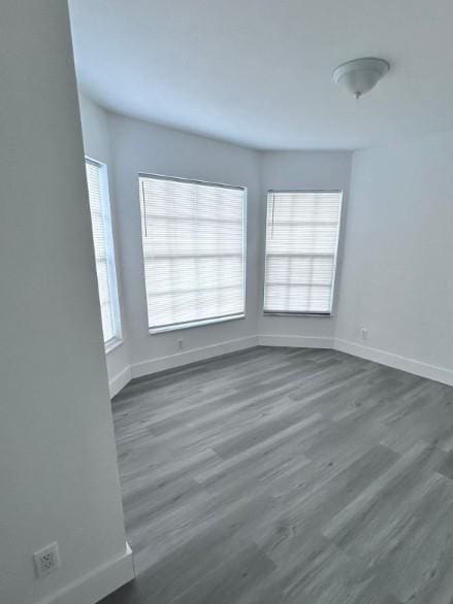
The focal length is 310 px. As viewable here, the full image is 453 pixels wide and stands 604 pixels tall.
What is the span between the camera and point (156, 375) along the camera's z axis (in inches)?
138

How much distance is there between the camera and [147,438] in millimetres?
2312

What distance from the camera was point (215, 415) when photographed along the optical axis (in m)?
2.62

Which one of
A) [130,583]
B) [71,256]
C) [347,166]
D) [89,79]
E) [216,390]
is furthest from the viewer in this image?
[347,166]

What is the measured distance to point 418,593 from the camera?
119cm

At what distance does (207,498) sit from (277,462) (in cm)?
54

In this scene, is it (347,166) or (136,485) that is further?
(347,166)

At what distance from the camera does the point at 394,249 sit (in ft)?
11.8

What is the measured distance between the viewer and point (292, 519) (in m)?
1.56

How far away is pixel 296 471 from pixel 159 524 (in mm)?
900

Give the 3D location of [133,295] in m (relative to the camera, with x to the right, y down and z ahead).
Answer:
(-0.97, -0.05, 3.32)

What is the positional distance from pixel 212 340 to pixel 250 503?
2465 millimetres

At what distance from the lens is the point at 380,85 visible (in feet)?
7.21

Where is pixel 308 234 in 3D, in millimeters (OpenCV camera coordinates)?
(1102, -873, 4196)

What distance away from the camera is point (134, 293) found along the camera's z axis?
131 inches

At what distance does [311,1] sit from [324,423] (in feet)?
8.49

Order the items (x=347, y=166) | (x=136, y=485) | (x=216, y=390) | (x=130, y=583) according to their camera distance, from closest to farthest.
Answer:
(x=130, y=583), (x=136, y=485), (x=216, y=390), (x=347, y=166)

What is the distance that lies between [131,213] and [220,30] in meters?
1.83

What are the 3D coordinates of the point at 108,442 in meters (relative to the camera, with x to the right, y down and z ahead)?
(-0.47, 0.57, 1.20)

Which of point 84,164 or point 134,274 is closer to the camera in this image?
point 84,164

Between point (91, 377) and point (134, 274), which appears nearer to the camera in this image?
point (91, 377)

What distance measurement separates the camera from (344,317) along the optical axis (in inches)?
165

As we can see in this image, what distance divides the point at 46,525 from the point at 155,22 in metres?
2.30
